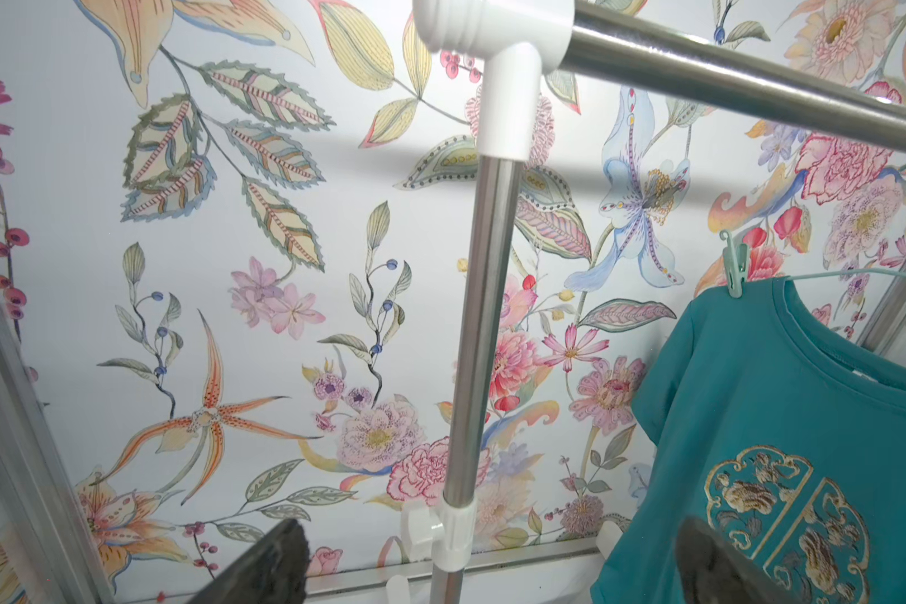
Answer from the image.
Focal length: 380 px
Looking at this shot, are the fingertips on the left side of the clothespin at [738, 275]?

yes

Ignoring horizontal offset, is the clothespin at [738, 275] down or up from the blue t-shirt at [864, 476] in the frame?

up

The gripper should back off from the blue t-shirt at [864, 476]; which way should it move sideways?

left

